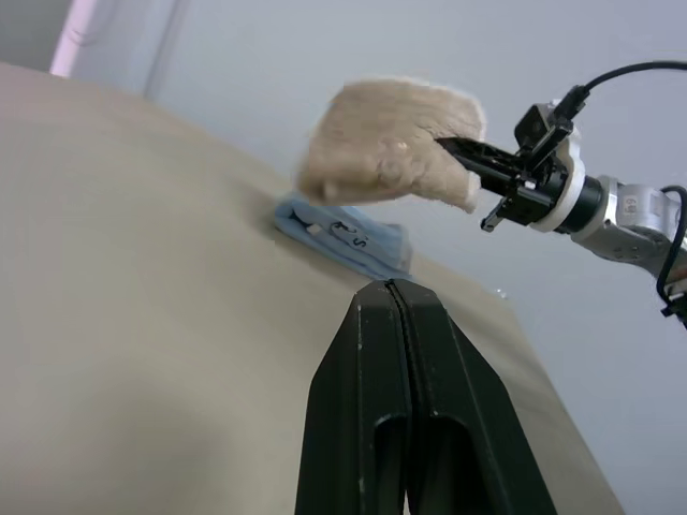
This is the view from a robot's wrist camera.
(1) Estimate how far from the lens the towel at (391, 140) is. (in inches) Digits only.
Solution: 11.3
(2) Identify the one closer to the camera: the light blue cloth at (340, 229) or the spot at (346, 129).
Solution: spot at (346, 129)
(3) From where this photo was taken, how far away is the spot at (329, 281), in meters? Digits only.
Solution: 0.372
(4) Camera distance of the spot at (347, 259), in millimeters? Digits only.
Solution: 432
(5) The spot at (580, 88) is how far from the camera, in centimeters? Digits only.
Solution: 31.6
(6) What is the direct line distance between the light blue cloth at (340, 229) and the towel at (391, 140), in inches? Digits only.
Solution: 6.1
